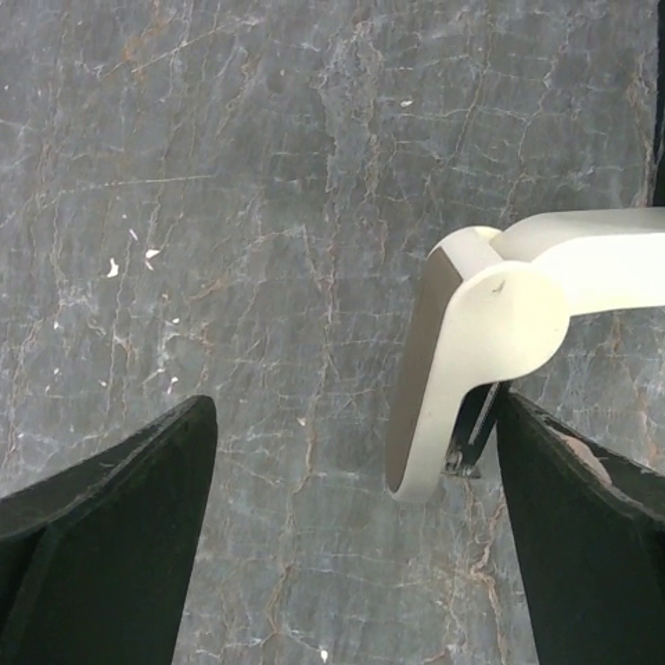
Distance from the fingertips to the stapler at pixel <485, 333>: 1.8 in.
